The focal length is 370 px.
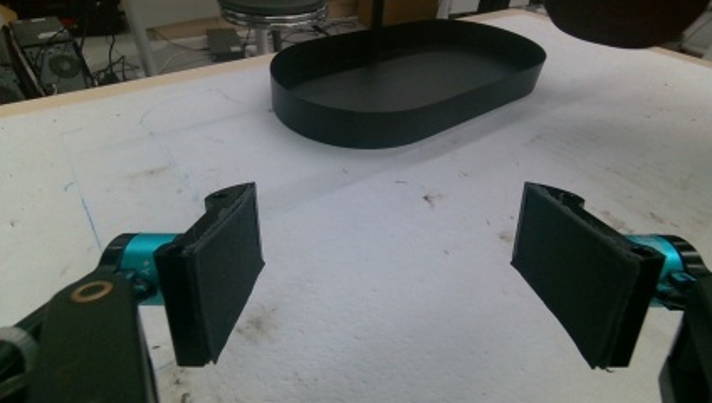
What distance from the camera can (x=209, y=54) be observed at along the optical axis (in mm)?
2025

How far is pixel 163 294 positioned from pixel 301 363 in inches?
3.69

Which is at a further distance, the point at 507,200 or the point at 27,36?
the point at 27,36

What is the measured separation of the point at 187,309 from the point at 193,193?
168 mm

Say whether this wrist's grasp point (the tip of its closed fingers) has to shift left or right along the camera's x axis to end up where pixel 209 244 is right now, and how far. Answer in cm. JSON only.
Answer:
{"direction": "left", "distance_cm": 3.9}

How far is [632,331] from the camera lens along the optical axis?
0.070m

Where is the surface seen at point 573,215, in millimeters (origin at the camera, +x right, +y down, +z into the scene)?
(49, 3, 81)

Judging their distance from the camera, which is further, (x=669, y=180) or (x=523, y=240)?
(x=669, y=180)

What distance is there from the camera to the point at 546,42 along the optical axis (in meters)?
0.497

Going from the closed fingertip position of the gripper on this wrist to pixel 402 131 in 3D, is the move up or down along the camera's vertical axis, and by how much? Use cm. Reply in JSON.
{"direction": "up", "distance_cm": 5.8}

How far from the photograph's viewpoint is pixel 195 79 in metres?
0.342

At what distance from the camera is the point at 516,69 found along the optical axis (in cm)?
39.7

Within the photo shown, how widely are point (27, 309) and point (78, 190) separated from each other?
84mm

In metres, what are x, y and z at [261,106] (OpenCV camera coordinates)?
(-0.081, -0.081, 0.310)

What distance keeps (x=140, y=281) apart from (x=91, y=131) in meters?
0.253

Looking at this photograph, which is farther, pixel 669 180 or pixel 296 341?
pixel 669 180

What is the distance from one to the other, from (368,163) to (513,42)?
0.271 m

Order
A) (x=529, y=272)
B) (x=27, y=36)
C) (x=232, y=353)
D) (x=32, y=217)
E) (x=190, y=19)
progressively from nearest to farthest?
(x=529, y=272), (x=232, y=353), (x=32, y=217), (x=27, y=36), (x=190, y=19)

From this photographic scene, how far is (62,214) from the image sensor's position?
0.204 m

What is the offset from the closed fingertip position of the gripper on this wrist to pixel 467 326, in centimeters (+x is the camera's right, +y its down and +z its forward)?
(4.1, 4.9, 5.2)

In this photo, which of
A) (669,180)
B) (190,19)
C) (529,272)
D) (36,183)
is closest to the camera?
(529,272)

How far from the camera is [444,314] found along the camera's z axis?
170mm

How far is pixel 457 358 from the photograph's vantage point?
15.4 centimetres

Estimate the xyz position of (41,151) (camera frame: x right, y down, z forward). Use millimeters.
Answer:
(-214, -34, 246)

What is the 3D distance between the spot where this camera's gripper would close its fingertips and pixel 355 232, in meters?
0.093

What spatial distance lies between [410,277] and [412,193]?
0.067m

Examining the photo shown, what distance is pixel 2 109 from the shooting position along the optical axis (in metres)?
0.284
